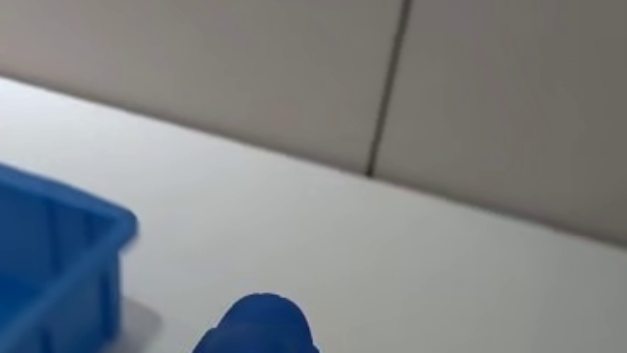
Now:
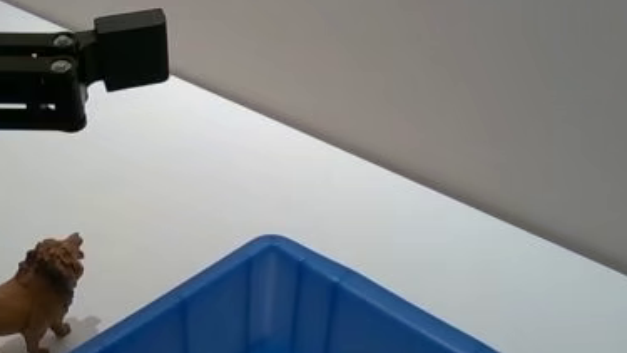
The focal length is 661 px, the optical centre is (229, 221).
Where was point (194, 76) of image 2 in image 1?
out of view
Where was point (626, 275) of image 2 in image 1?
[242, 145]
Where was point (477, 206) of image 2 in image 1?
[123, 110]
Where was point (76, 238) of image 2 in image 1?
out of view
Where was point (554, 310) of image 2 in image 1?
[177, 177]
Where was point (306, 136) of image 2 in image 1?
out of view
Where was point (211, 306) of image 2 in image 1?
out of view
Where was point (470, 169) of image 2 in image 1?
[110, 77]
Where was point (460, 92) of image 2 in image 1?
[84, 7]
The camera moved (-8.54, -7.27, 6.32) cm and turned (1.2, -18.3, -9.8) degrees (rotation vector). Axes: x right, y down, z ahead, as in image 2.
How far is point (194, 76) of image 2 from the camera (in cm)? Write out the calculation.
In image 1: out of view, so can't triangulate
Depth: about 67.6 cm
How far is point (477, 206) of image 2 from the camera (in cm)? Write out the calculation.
In image 1: (123, 110)
Lens distortion: small
Without the rotation = (123, 110) rotated by (-1.2, 18.3, 9.8) degrees = (354, 126)
Shift in x = 354 - 477 = -123 px
Pixels from centre = 354 - 229 = 125 px
Depth = (focal length * move right - pixels from centre * move ahead) / shift = (661 * (-8.54) - 125 * 6.32) / (-123) = (-5644.94 - 790) / (-123) = -6434.94 / (-123) = 52.3 cm
